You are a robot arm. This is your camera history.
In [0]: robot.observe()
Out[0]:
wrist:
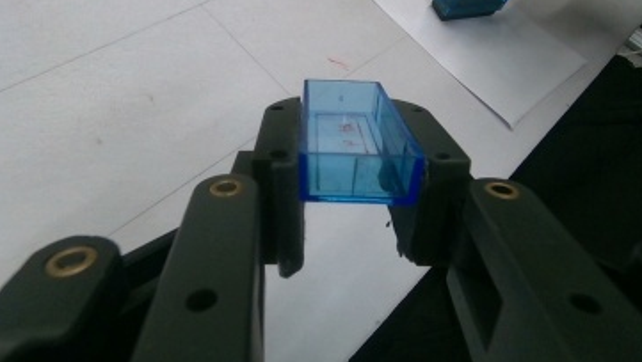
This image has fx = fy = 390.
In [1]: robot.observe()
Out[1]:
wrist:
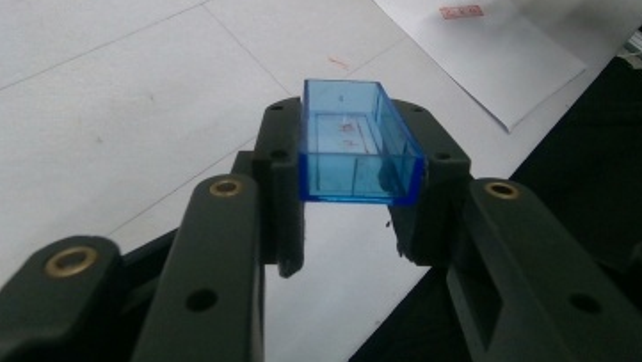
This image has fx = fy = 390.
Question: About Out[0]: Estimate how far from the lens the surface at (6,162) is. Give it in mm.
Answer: 167

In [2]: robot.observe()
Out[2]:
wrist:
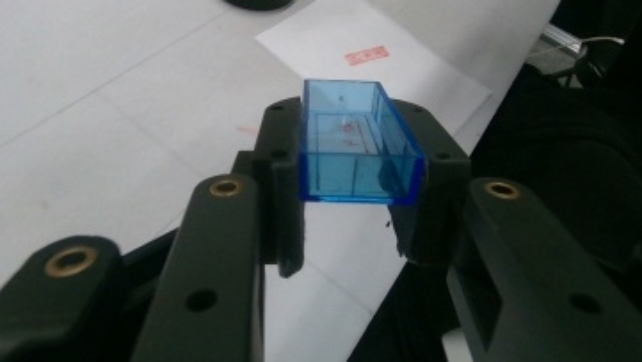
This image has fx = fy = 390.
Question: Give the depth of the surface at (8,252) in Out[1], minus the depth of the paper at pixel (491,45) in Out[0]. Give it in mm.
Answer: -116

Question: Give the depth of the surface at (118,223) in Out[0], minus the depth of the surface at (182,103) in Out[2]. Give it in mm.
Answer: -61

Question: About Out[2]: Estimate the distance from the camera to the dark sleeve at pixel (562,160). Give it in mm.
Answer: 268

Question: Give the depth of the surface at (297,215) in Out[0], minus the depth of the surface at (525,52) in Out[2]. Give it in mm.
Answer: -244

